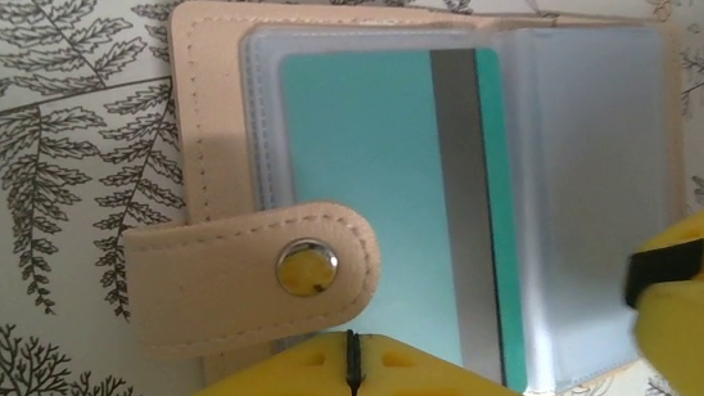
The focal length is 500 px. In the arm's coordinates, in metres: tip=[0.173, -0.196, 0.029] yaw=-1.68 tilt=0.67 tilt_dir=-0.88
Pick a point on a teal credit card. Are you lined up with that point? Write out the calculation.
Teal credit card: at (397, 130)
Going straight down, the gripper lands at: (312, 333)
Gap right in the image ~ 0.017 m
Gap up in the image ~ 0.044 m
Image right, in the arm's axes = (cos(yaw), sin(yaw)) = (cos(-1.68), sin(-1.68)) = (-0.109, -0.994)
Image up, in the arm's axes = (-sin(yaw), cos(yaw)) = (0.994, -0.109)
Move = gap right * image right + gap up * image up = 0.017 * (-0.109, -0.994) + 0.044 * (0.994, -0.109) = (0.042, -0.022) m
Target = tip + move = (0.173, -0.196) + (0.042, -0.022) = (0.215, -0.218) m
Distance to move = sqrt(0.042**2 + (-0.022)**2) = 0.047 m
Lined up (within 0.02 m)? 0.047 >= 0.02, so no
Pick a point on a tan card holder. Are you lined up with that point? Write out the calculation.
Tan card holder: at (208, 300)
Going straight down, the gripper lands at: (312, 333)
Gap right in the image ~ -0.027 m
Gap up in the image ~ 0.014 m
Image right, in the arm's axes = (cos(yaw), sin(yaw)) = (cos(-1.68), sin(-1.68)) = (-0.109, -0.994)
Image up, in the arm's axes = (-sin(yaw), cos(yaw)) = (0.994, -0.109)
Move = gap right * image right + gap up * image up = -0.027 * (-0.109, -0.994) + 0.014 * (0.994, -0.109) = (0.017, 0.025) m
Target = tip + move = (0.173, -0.196) + (0.017, 0.025) = (0.190, -0.171) m
Distance to move = sqrt(0.017**2 + 0.025**2) = 0.030 m
Lined up (within 0.02 m)? 0.030 >= 0.02, so no
